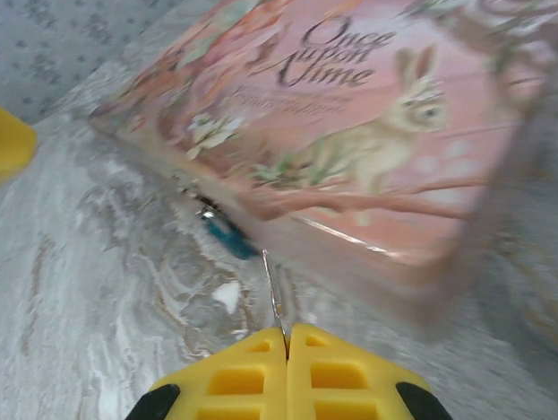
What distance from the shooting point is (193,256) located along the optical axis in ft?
0.810

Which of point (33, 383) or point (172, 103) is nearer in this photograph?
point (172, 103)

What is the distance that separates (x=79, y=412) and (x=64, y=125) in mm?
410

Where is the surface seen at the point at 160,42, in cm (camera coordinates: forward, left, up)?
(54.3, 18.4, 26.0)

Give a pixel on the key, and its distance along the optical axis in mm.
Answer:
[273,285], 204 mm

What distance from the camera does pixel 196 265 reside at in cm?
24.1

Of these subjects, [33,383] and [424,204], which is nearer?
[424,204]

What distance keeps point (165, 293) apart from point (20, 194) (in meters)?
0.297

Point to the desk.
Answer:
(93, 266)

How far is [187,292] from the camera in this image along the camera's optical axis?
230 mm

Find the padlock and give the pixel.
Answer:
(226,237)

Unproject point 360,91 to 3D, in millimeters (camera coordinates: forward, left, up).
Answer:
(148, -35, 51)

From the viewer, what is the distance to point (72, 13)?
0.587m

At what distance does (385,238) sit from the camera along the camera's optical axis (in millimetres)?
103

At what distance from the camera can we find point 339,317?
182 millimetres

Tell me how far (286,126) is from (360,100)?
3.3cm

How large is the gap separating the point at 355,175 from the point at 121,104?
18.4 cm

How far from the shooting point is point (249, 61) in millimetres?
203

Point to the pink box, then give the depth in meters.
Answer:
(371,149), 0.126 meters

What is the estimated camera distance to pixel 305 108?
15.6cm

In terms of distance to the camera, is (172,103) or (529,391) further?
(172,103)
